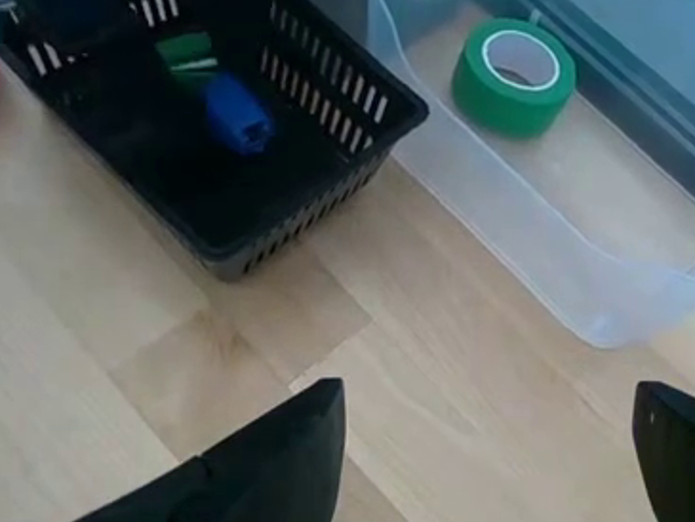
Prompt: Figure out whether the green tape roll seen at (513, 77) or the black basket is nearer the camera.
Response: It looks like the black basket is nearer.

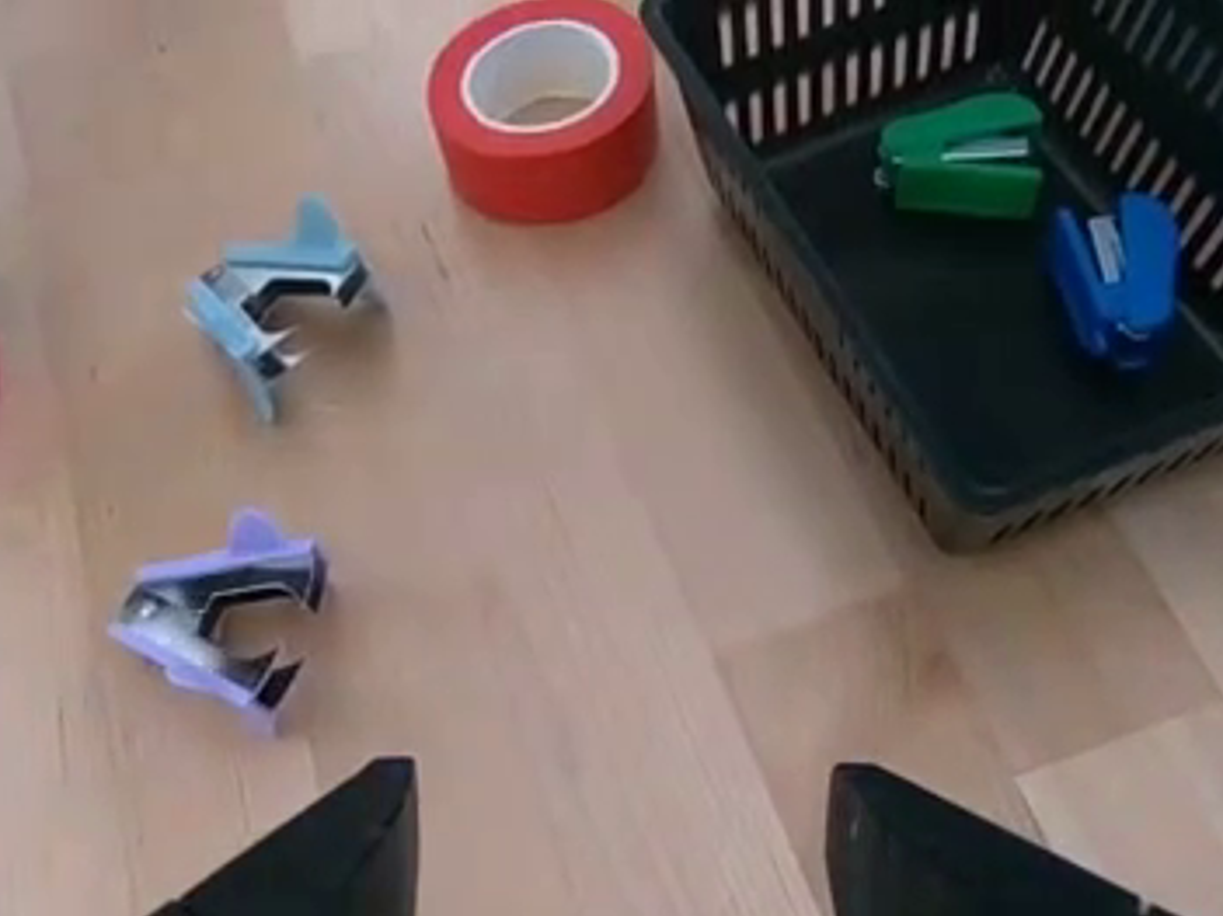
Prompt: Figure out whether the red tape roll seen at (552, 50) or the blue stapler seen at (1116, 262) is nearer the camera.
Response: It looks like the blue stapler is nearer.

